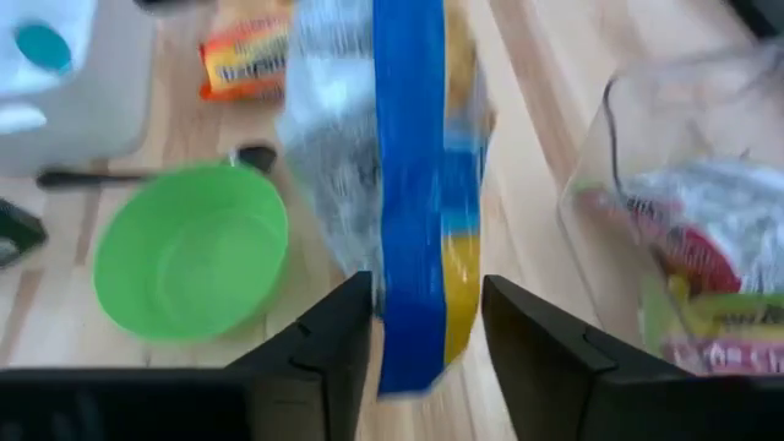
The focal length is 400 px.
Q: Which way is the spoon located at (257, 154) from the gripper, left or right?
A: Left.
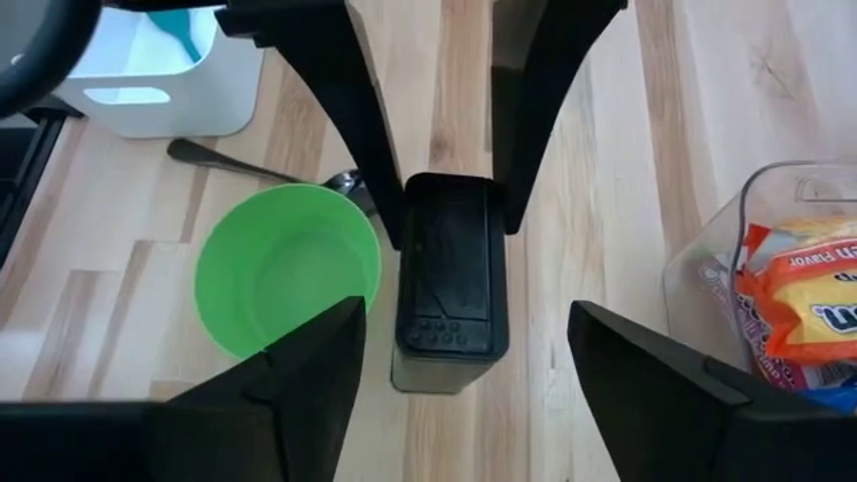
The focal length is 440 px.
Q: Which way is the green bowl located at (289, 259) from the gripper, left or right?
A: Left.
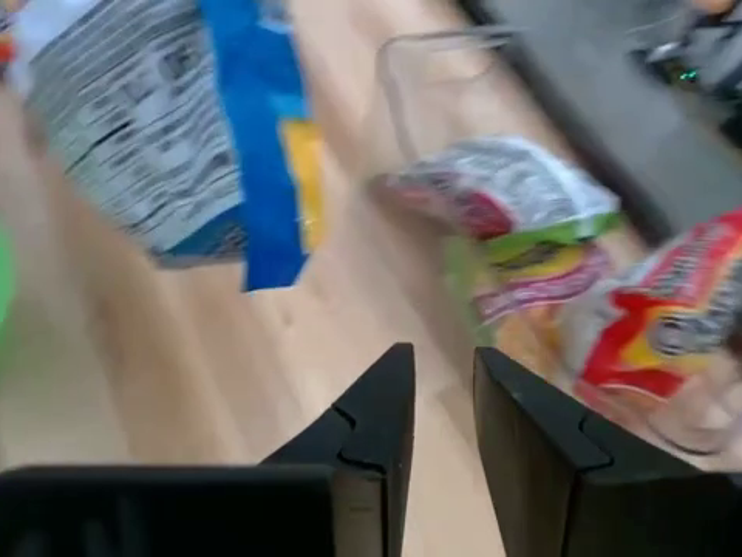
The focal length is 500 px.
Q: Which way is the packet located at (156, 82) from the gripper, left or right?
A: Left.
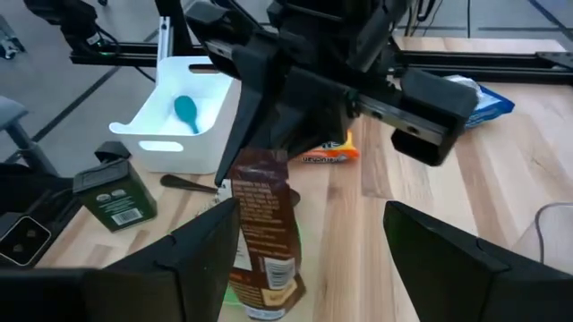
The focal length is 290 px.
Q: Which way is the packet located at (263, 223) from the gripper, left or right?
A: Left.
